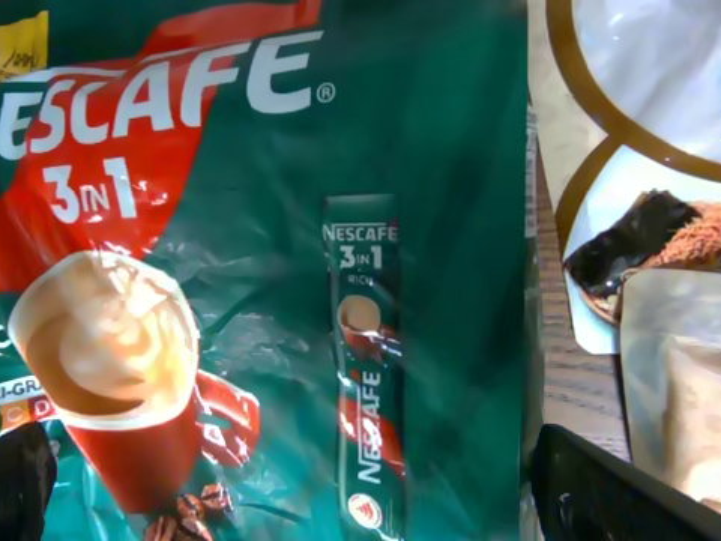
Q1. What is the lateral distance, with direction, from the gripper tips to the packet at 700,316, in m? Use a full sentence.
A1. Taken left-right from the claw, the packet at 700,316 is located 0.102 m to the right.

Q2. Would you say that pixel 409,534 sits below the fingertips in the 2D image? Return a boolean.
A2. True.

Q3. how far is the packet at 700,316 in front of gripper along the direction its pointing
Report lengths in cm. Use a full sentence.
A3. In the pointing direction, the distance still to close between the jaws and the packet at 700,316 is 3.4 cm.

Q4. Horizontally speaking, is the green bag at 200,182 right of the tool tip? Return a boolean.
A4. false

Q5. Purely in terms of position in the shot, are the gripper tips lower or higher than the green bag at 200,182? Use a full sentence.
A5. The gripper tips are lower in the shot.

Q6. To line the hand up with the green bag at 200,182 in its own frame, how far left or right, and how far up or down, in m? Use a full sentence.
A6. In the tool frame, pointing the fingers straight at the green bag at 200,182 calls for a shift of 0.021 m to the left and 0.044 m up.

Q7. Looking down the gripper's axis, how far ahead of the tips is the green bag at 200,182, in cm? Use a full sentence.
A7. Moving straight along its axis, the tool tip reaches the level of the green bag at 200,182 after 3.4 cm.

